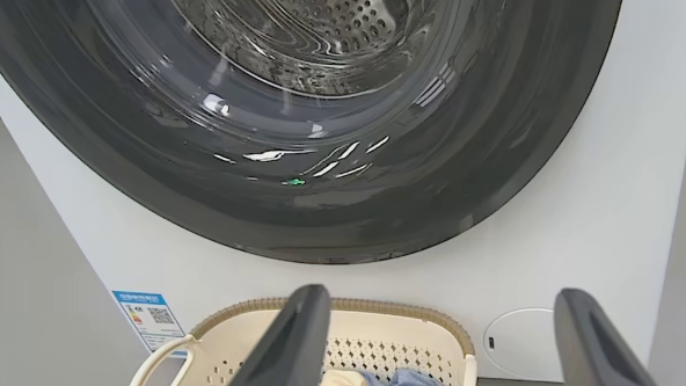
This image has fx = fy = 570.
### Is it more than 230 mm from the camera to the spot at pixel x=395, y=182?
yes

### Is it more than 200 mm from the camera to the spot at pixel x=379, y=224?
yes

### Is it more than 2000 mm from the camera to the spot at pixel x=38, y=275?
no

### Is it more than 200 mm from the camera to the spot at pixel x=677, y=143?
yes

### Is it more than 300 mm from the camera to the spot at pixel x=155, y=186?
yes

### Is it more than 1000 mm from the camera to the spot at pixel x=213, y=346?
no

